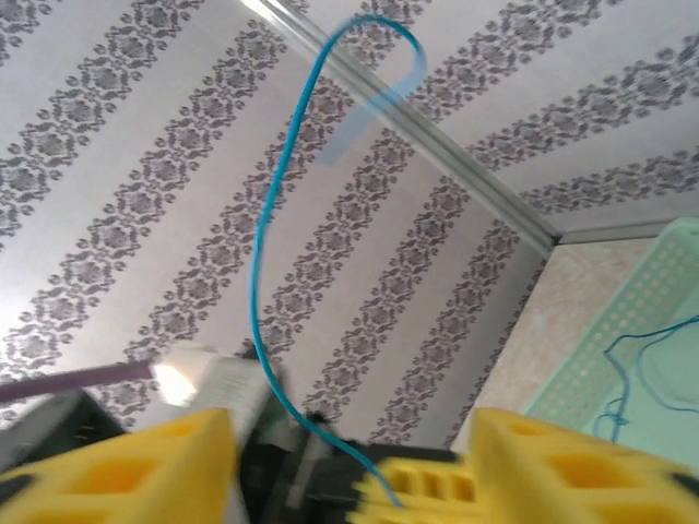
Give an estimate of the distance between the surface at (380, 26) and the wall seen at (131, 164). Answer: The Euclidean distance from the surface at (380, 26) to the wall seen at (131, 164) measures 404 mm.
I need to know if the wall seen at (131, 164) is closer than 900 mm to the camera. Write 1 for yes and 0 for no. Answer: 1
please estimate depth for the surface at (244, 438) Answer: Measured from the camera, the surface at (244, 438) is 117 mm away.
